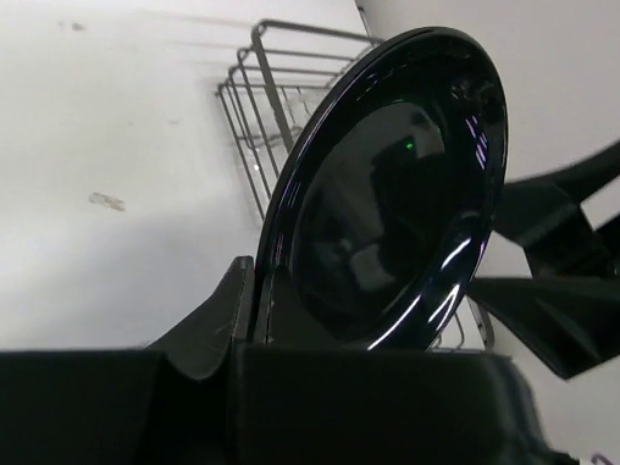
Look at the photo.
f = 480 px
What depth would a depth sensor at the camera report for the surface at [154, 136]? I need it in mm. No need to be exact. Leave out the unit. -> 452
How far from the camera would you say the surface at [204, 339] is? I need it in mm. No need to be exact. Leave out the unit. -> 85
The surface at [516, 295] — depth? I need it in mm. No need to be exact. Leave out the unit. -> 273
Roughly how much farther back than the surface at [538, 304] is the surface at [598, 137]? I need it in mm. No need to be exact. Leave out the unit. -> 445
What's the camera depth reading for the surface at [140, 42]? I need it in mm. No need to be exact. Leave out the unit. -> 467
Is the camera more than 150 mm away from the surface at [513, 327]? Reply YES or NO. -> YES
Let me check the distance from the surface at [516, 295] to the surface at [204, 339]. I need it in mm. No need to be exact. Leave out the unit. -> 232
